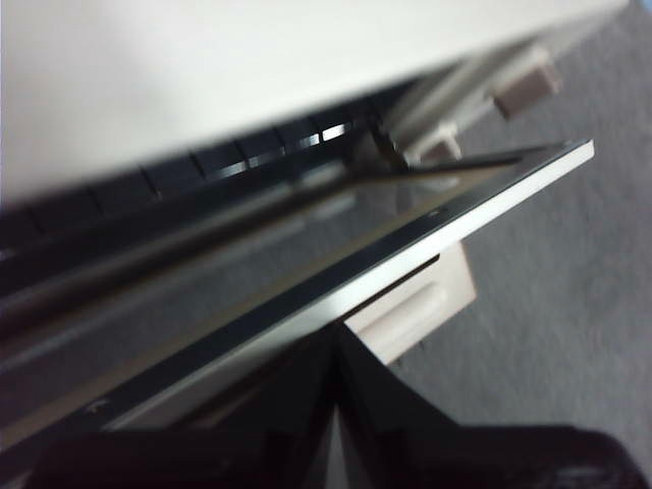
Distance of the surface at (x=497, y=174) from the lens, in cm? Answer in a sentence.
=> Relative to the camera, the surface at (x=497, y=174) sits at a depth of 16.5 centimetres.
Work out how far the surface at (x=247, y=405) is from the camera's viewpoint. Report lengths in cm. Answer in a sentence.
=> The surface at (x=247, y=405) lies at roughly 8.6 centimetres from the camera.
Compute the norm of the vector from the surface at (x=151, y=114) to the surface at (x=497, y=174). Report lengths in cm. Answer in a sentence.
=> The surface at (x=151, y=114) and the surface at (x=497, y=174) are 12.1 centimetres apart.
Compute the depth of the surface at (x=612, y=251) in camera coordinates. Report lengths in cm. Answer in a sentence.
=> In this image, the depth of the surface at (x=612, y=251) is roughly 44.7 centimetres.
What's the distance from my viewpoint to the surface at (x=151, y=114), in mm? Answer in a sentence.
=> The camera sees the surface at (x=151, y=114) at a depth of 155 millimetres.
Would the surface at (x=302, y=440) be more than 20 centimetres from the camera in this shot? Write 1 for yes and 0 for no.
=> 0
